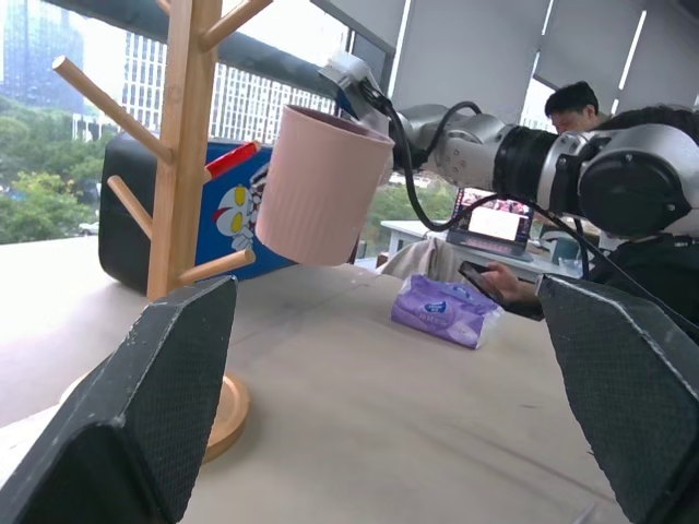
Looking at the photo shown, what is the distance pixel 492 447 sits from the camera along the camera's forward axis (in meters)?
0.333

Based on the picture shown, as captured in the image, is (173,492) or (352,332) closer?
(173,492)

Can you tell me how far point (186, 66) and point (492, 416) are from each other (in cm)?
35.2

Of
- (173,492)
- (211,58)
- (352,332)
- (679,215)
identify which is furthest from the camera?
(352,332)

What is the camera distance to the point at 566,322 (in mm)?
86

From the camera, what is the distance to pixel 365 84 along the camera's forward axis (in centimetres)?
39.0

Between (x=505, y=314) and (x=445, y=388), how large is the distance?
1.004ft

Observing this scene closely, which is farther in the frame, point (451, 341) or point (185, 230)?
point (451, 341)

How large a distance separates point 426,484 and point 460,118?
315 mm

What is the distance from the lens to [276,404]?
13.36 inches

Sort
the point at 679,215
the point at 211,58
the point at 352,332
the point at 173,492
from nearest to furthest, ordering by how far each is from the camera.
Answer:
the point at 173,492 → the point at 211,58 → the point at 679,215 → the point at 352,332

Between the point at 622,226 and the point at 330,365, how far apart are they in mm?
272

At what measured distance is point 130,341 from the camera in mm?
66

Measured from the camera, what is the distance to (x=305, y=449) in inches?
11.63

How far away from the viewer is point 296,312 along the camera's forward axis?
0.531 m

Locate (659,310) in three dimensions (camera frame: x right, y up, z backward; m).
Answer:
(0.050, -0.008, -0.069)

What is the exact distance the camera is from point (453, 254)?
131.4 centimetres

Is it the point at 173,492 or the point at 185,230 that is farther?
the point at 185,230

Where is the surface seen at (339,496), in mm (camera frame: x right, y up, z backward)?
(-7, -141, -259)

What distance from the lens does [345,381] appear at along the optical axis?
15.38 inches

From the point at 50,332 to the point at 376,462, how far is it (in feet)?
0.999

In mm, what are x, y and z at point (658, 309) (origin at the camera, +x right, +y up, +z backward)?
(50, -7, -69)

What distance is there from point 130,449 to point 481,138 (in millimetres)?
387
